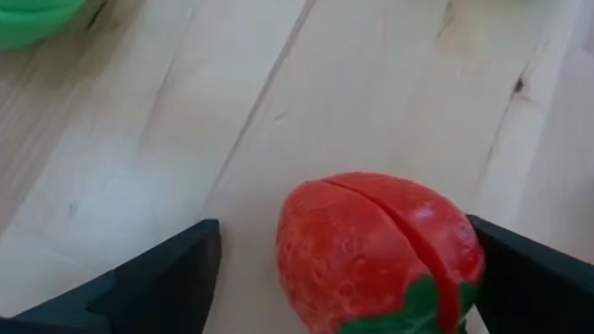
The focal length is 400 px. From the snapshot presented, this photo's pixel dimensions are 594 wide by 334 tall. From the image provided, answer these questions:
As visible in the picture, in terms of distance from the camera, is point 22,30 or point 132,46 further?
point 132,46

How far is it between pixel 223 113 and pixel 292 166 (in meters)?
0.026

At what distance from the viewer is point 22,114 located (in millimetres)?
111

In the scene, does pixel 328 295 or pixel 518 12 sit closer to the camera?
pixel 328 295

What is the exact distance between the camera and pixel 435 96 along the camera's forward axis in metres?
0.132

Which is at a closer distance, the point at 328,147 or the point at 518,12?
the point at 328,147

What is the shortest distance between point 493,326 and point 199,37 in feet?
0.367

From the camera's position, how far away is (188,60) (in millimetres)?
121

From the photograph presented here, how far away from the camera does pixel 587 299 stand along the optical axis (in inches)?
2.48

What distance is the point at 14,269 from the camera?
10.4 cm

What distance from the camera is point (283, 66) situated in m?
0.126

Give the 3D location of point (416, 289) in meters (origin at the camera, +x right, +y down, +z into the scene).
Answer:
(0.023, 0.024, 0.077)

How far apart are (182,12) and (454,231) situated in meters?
0.101

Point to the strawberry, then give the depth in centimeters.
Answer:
(379, 263), 7.8 centimeters

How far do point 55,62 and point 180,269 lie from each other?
7.8 cm

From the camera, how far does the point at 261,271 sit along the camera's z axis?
11.4cm

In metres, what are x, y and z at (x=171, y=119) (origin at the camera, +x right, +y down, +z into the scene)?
(-0.037, -0.014, 0.118)

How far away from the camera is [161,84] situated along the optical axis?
0.119 metres
